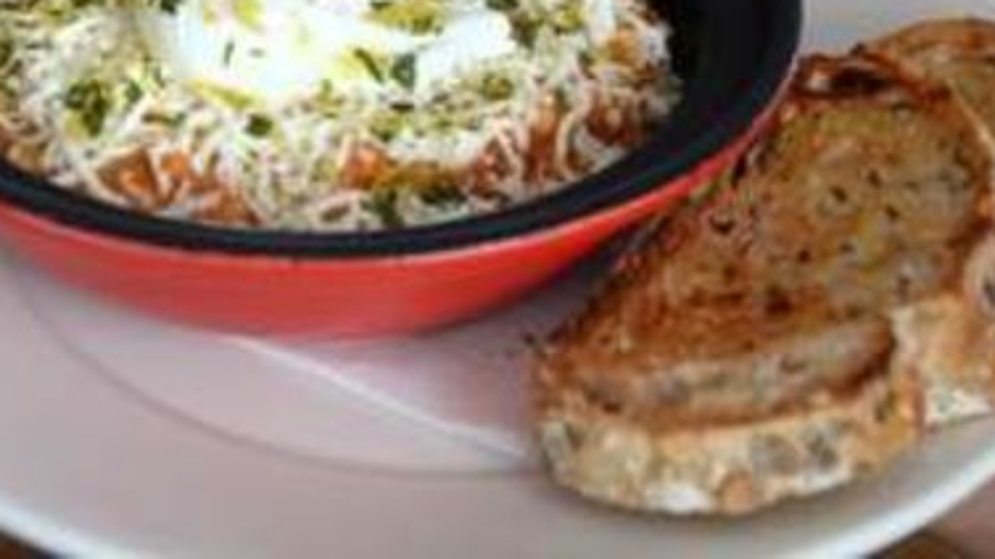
Operator: how about the black bowl rim @ (291,241), is it farther than 50 inches from the camera
Robot: no
Operator: Quick check: how far is the toasted bread slice @ (798,307) from the black bowl rim @ (291,241) in inches? Round it. Reply in plain English.
Robot: The estimated distance from the black bowl rim @ (291,241) to the toasted bread slice @ (798,307) is 4 inches.
Operator: Report the point-to-point distance between the food in bowl @ (299,40) and pixel (547,170). [inches] Round it. Reply in plain English.
Robot: Measured in 3D, the distance from the food in bowl @ (299,40) to pixel (547,170) is 2 inches.
